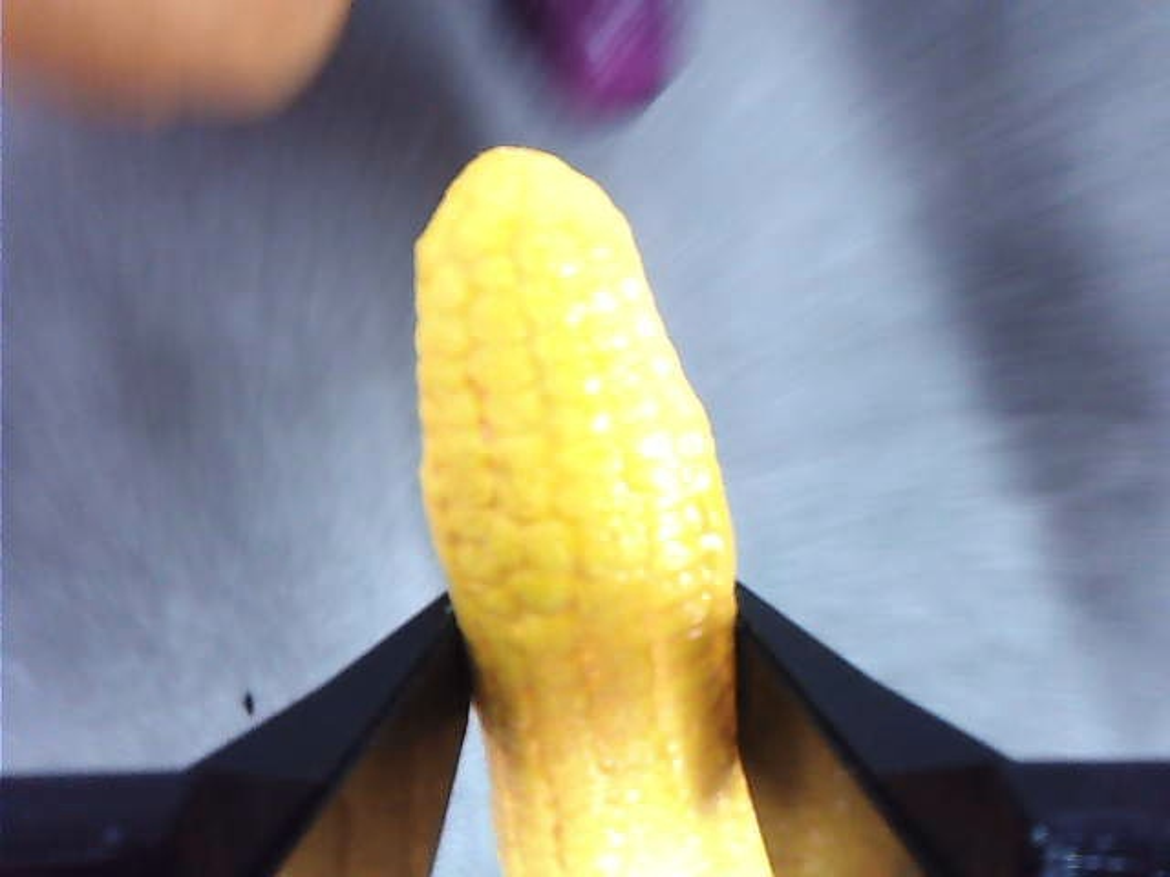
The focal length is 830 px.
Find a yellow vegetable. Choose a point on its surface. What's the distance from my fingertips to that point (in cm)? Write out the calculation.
Where the fingertips would meet: pixel (598, 607), depth ~ 13.3 cm
Yellow vegetable: pixel (567, 532), depth ~ 9.9 cm
Forward = object depth - fingertip depth = 9.9 - 13.3 = -3.4 cm
Right of the fingertips ~ -0.4 cm
Down from the fingertips ~ -1.6 cm
Straight-line distance = sqrt(forward**2 + right**2 + down**2) = sqrt((-3.4)**2 + (-0.4)**2 + (-1.6)**2) = 3.8 cm
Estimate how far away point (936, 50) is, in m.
0.244
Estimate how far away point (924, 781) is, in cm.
7.0
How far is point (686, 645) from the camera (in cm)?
10.5
